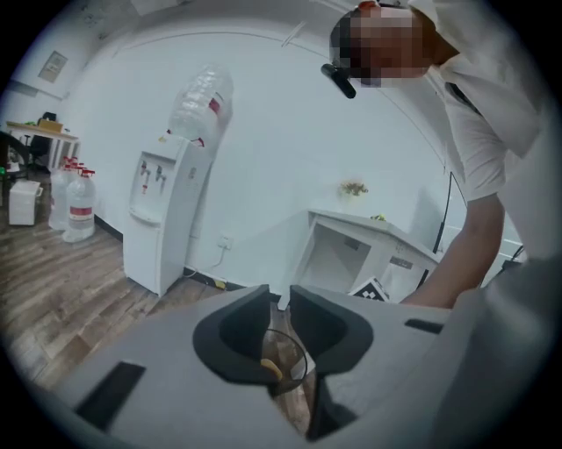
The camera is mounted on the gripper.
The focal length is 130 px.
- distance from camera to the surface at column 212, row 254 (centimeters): 83
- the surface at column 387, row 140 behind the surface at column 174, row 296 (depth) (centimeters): 29
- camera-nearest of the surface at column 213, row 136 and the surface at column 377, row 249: surface at column 377, row 249
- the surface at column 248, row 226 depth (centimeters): 84
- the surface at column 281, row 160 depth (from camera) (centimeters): 81
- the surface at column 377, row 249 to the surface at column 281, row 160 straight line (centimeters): 73
